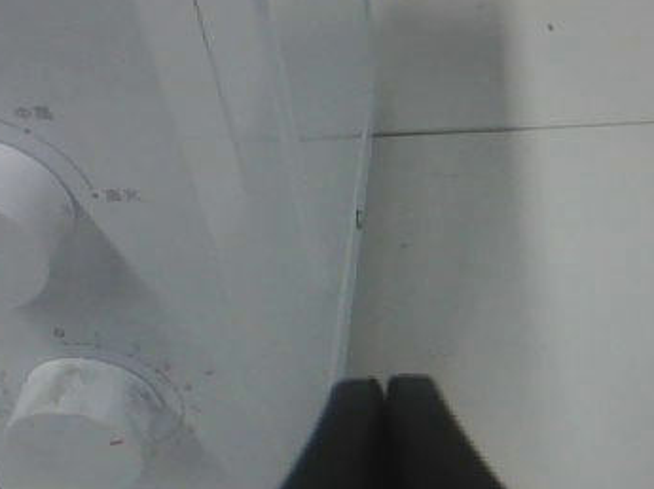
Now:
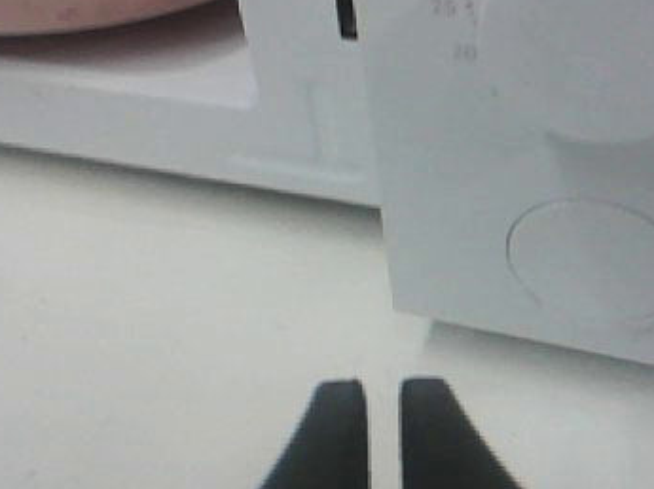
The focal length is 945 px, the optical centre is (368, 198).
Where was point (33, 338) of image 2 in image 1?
out of view
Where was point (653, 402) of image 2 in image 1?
out of view
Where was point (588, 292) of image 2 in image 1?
out of view
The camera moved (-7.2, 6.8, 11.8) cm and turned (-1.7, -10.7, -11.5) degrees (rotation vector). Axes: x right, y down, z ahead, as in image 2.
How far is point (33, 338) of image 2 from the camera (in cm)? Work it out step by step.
Same point in image 1: out of view, so can't triangulate
Estimated depth ≈ 25.5 cm
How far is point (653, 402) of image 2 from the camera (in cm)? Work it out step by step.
Same point in image 1: out of view, so can't triangulate
Estimated depth ≈ 22.3 cm
